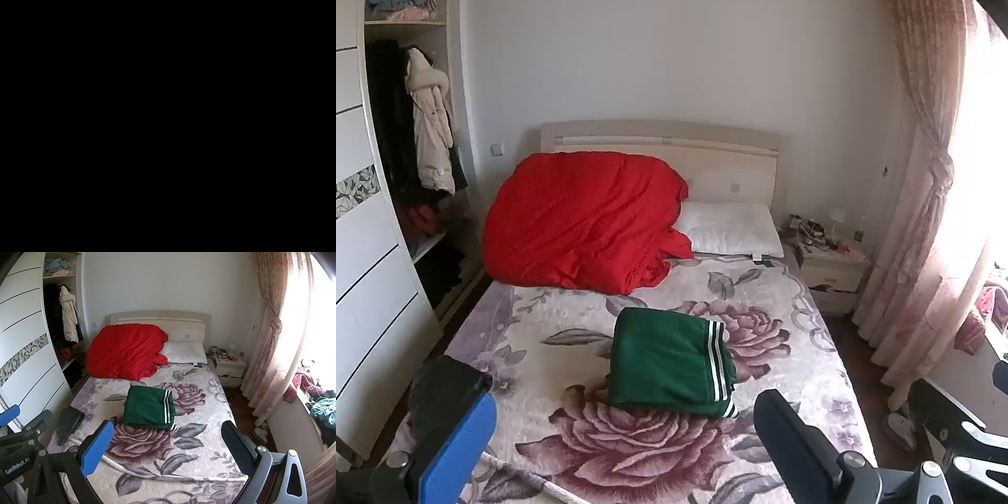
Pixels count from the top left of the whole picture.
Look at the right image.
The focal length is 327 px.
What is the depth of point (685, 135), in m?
1.495
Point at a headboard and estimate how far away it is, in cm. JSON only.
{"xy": [662, 137], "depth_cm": 150.9}
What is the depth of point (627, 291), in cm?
111.3
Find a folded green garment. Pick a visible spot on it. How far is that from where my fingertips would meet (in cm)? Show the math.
Where the fingertips would meet: pixel (627, 381), depth ~ 13.1 cm
Folded green garment: pixel (664, 360), depth ~ 76.9 cm
Ahead = object depth - fingertip depth = 76.9 - 13.1 = 63.8 cm
Right of the fingertips ~ 8.8 cm
Down from the fingertips ~ 11.9 cm
Straight-line distance = sqrt(ahead**2 + right**2 + down**2) = sqrt(63.8**2 + 8.8**2 + 11.9**2) = 65.5 cm
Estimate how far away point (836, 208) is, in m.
1.582
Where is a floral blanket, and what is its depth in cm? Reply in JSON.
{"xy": [634, 466], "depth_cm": 61.9}
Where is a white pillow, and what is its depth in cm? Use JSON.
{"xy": [729, 231], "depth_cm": 141.1}
